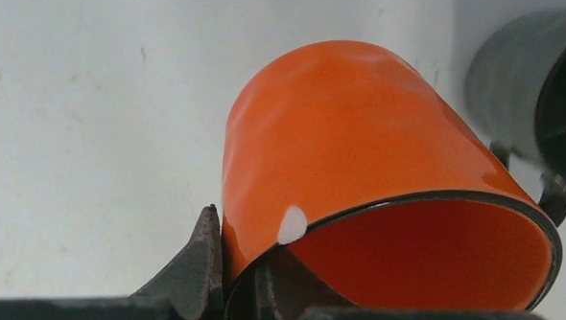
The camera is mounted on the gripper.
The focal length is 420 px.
Operator: In this picture, how far from the camera is point (552, 164)?
Robot: approx. 207 millimetres
Operator: Along the viewing direction, how far away is point (506, 69)?
Robot: approx. 226 millimetres
Operator: Of point (270, 190) and point (281, 290), which is a longer way from the camera?
Robot: point (270, 190)
Operator: What's the z-distance of point (318, 83) from the camera?
Robot: approx. 129 millimetres
Operator: What's the distance to point (287, 137) from the camera position?
Robot: approx. 117 millimetres
Operator: Point (553, 244) is how far from the camera?
Robot: approx. 113 millimetres
Operator: Give the 3D distance separating point (552, 164) and point (318, 83).
Robot: approx. 142 millimetres
